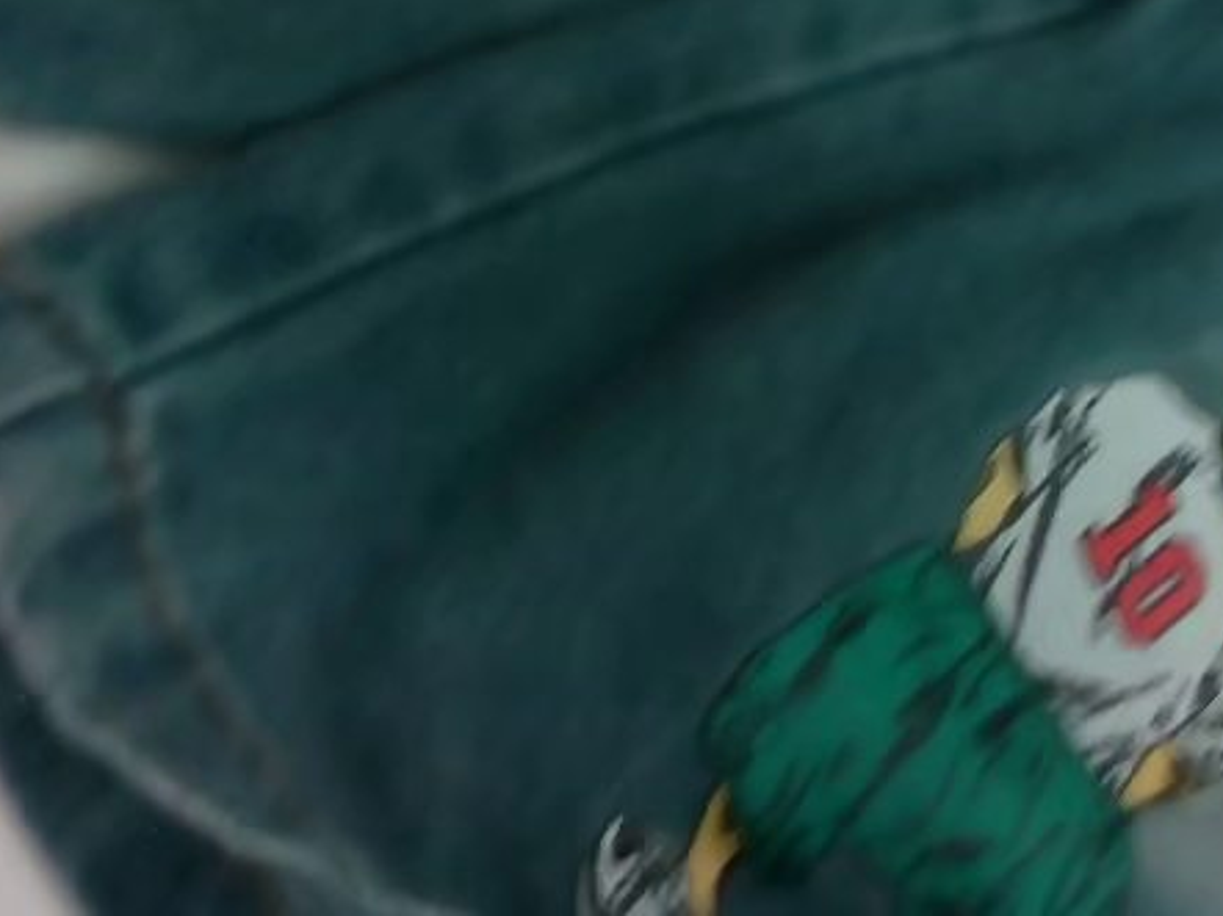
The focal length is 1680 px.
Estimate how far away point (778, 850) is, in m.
0.193
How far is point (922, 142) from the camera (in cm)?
22.8
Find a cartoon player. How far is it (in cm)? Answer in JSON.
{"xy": [980, 748], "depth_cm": 21.2}
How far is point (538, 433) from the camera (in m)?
0.194
